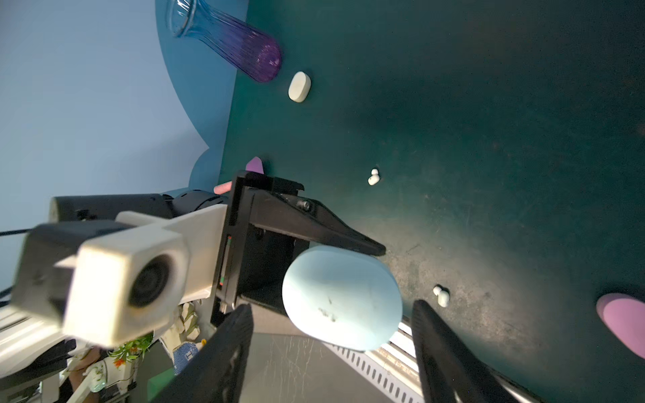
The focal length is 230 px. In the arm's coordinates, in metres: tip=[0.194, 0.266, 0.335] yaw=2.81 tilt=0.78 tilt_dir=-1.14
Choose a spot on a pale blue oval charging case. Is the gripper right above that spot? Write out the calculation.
Pale blue oval charging case: at (342, 299)
Where the gripper would land: (350, 306)
Error right in the image ≈ -0.004 m
Error up in the image ≈ 0.002 m
Image right, in the arm's axes = (cos(yaw), sin(yaw)) = (cos(2.81), sin(2.81)) = (-0.946, 0.326)
Image up, in the arm's axes = (-sin(yaw), cos(yaw)) = (-0.326, -0.946)
Move = error right × image right + error up × image up = -0.004 × (-0.946, 0.326) + 0.002 × (-0.326, -0.946) = (0.003, -0.003) m
New position = tip + move = (0.194, 0.266) + (0.003, -0.003) = (0.197, 0.263) m
Length of the move = √(0.003² + (-0.003)²) = 0.004 m
Lined up (within 0.02 m)? 0.004 < 0.02, so yes
